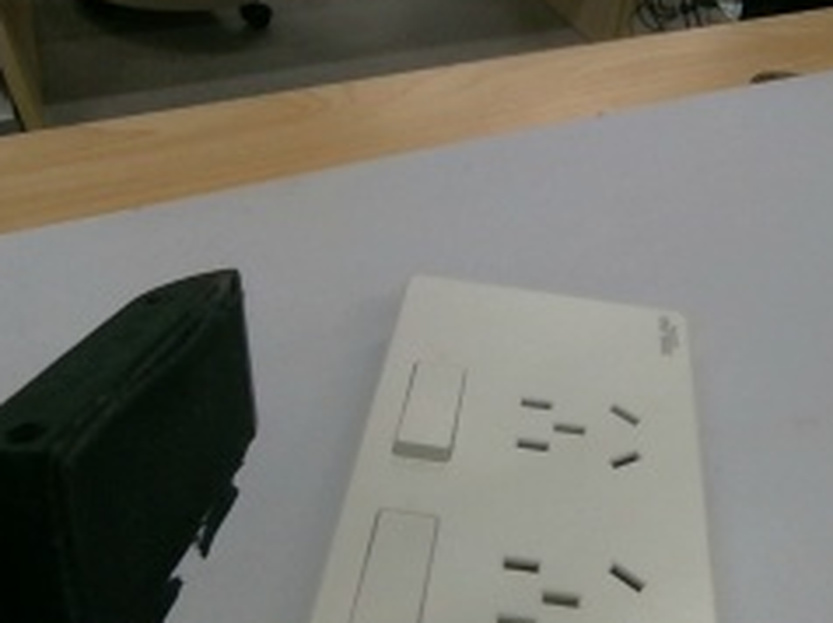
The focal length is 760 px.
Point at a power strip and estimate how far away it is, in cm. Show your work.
Location: (523, 544)
Edge pixels: (355, 476), (698, 476)
Size in pixels = 698 - 355 = 343 px
Real size: about 8.4 cm
Depth = focal length * real size / size in pixels = 760 * 8.4 / 343 = 18.6 cm
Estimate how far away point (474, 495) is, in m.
0.178
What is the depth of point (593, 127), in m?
0.346
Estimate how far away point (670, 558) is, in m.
0.172
